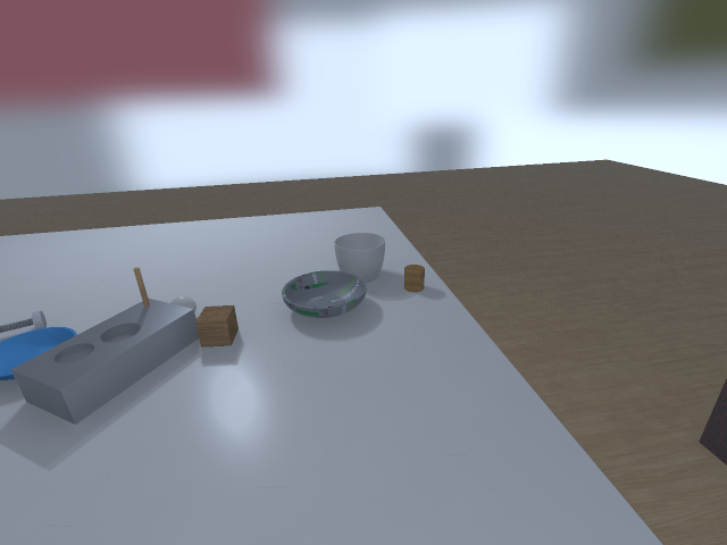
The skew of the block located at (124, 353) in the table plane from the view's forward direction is 25°.
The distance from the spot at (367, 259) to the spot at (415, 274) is 7.8 centimetres.
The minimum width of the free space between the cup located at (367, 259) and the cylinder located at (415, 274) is 4.3 centimetres.
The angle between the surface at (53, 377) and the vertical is 90°.
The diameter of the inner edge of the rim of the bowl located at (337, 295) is 11.2 centimetres.
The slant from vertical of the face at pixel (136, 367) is 0°.
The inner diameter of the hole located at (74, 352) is 3.6 centimetres.
